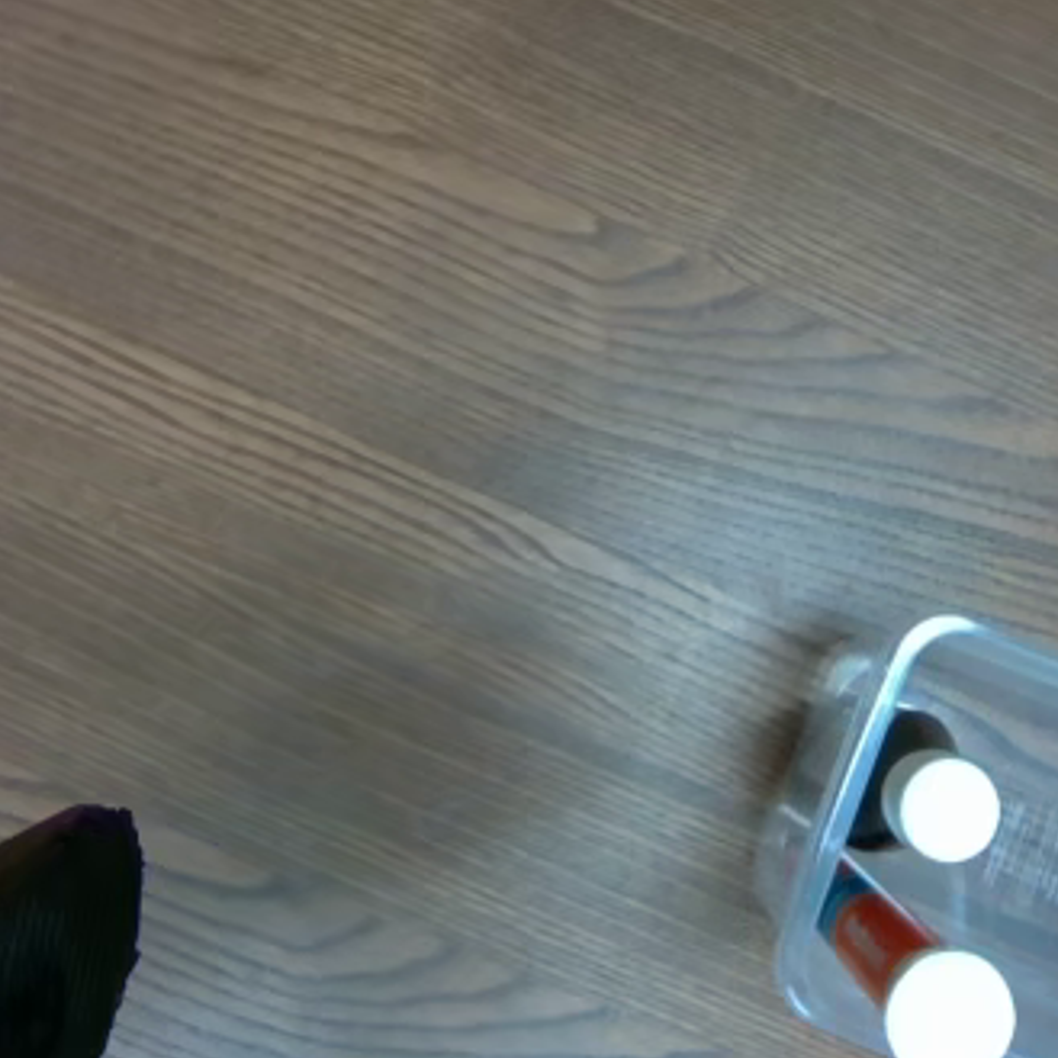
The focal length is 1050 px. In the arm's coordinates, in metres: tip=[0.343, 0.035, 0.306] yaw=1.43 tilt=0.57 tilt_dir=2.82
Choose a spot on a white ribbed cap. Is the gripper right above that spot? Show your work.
White ribbed cap: pixel (947, 1014)
Spot straight below the gripper: (532, 669)
Error right in the image ≈ 0.106 m
Error up in the image ≈ -0.081 m
Image right, in the arm's axes = (cos(yaw), sin(yaw)) = (cos(1.43), sin(1.43)) = (0.140, 0.990)
Image up, in the arm's axes = (-sin(yaw), cos(yaw)) = (-0.990, 0.140)
Move = error right × image right + error up × image up = 0.106 × (0.140, 0.990) + (-0.081) × (-0.990, 0.140) = (0.095, 0.094) m
Goal = tip + move = (0.343, 0.035) + (0.095, 0.094) = (0.438, 0.129) m
Distance to move = √(0.095² + 0.094²) = 0.134 m
Lined up (within 0.02 m)? 0.134 ≥ 0.02, so no
